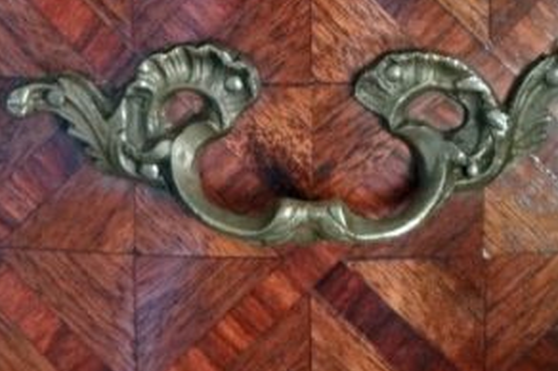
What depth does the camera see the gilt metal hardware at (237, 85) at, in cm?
57.7
